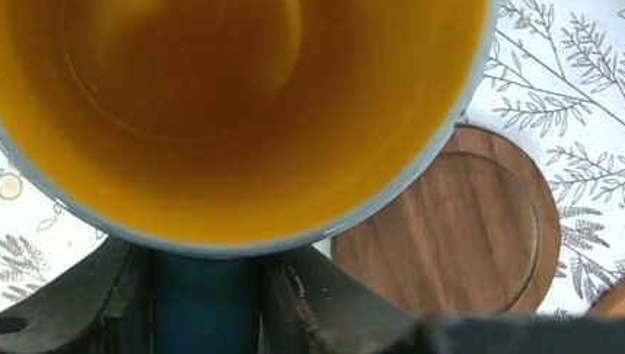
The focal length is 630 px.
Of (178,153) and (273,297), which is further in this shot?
(178,153)

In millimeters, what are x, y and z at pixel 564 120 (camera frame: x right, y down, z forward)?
(97, -23, 263)

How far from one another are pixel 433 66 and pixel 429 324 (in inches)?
2.81

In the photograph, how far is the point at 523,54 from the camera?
0.837 ft

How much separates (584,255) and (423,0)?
7.75 inches

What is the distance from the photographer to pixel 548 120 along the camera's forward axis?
262mm

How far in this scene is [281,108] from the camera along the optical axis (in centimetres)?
14.5

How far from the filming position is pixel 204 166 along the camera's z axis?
13.0 centimetres

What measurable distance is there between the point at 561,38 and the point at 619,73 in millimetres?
29

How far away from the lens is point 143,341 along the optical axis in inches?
3.97

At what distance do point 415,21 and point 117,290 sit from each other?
6.6cm

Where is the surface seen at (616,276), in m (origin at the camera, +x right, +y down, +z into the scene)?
(0.120, 0.039, 0.278)

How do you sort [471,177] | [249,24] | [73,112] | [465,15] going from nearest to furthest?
[465,15] → [73,112] → [249,24] → [471,177]

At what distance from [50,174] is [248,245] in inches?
1.18

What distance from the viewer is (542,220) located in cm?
25.9

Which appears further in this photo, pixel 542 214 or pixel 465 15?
pixel 542 214

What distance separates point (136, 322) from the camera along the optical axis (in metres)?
0.093

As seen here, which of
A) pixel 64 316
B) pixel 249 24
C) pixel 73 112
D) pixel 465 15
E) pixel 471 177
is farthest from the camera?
pixel 471 177

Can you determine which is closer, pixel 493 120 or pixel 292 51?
pixel 292 51

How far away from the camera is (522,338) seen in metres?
0.036

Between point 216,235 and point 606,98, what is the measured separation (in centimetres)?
21.9

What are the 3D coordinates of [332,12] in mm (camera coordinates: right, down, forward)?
(4, -35, 135)

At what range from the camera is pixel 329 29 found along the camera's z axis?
13.6 cm
